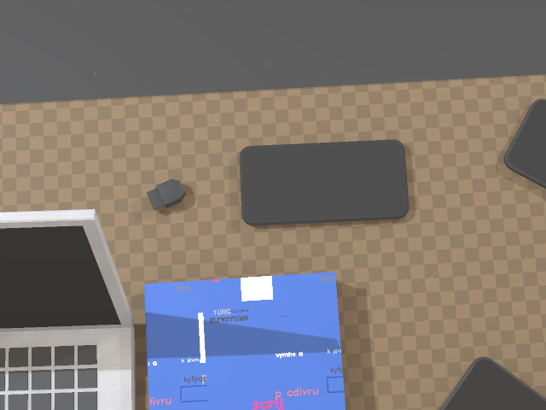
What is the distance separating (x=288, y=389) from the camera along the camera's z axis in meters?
0.799

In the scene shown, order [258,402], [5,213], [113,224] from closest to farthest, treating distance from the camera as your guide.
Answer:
[5,213] < [258,402] < [113,224]

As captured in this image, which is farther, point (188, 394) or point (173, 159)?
point (173, 159)

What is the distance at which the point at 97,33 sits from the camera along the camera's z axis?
1.751 meters

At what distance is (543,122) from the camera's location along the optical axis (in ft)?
2.819

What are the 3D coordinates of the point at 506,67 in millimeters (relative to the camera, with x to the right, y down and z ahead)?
(413, -242, 1744)

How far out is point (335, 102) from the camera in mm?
870

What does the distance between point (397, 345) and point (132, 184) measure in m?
0.266

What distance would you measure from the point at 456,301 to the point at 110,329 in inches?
11.57

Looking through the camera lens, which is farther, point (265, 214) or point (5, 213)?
point (265, 214)

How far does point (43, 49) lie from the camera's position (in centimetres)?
174.6

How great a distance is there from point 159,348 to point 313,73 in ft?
3.321

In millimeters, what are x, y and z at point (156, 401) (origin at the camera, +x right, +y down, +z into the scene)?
(-94, 158, 797)

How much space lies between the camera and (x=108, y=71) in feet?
5.707

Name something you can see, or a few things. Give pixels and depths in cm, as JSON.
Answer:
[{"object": "plug", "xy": [166, 194], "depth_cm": 84.2}]

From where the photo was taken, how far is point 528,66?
1.745m

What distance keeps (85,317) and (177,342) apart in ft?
0.251

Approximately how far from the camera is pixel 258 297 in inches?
31.96
